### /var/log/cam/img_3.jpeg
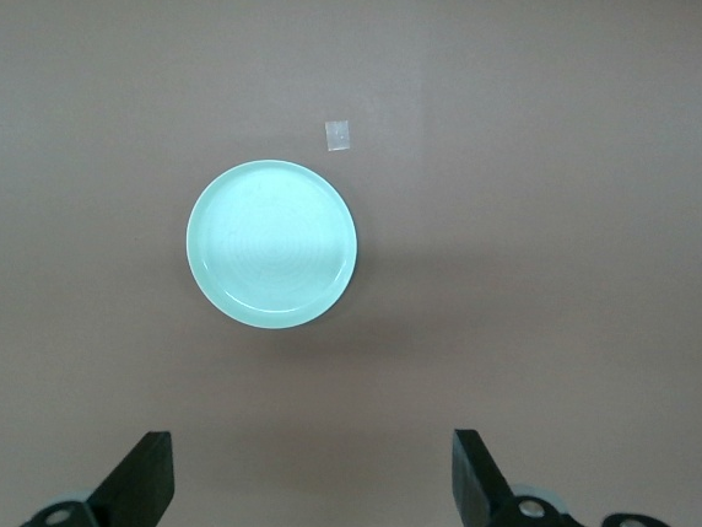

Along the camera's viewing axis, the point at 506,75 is 50 centimetres out.
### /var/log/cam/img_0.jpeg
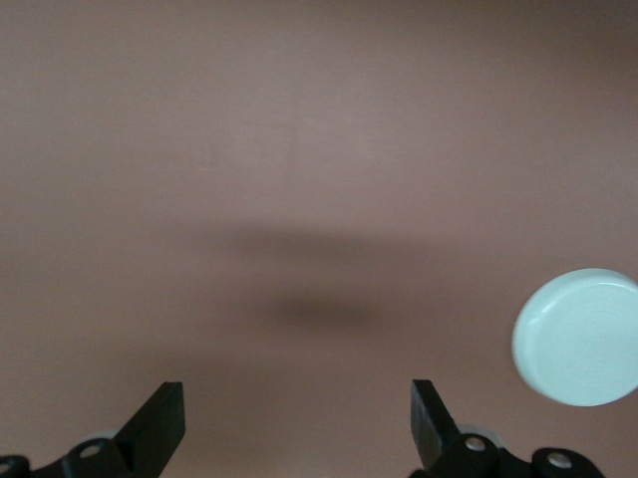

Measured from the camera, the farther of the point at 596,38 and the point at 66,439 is the point at 66,439.
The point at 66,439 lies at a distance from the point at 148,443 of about 50 centimetres.
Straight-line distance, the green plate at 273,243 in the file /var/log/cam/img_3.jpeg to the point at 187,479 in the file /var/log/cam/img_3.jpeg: 31 centimetres.
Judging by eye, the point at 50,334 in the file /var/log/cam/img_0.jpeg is 47 centimetres from the camera.
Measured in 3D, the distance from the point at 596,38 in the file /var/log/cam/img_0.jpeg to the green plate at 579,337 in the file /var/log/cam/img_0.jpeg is 35 centimetres.
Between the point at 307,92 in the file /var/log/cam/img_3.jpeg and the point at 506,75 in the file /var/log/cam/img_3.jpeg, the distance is 21 centimetres.
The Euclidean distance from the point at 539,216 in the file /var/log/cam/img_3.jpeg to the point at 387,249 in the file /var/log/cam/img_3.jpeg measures 17 centimetres.
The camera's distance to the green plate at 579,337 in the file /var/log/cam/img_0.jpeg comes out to 47 centimetres.
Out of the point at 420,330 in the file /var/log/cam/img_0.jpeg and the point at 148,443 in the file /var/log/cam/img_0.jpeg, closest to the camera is the point at 148,443 in the file /var/log/cam/img_0.jpeg.
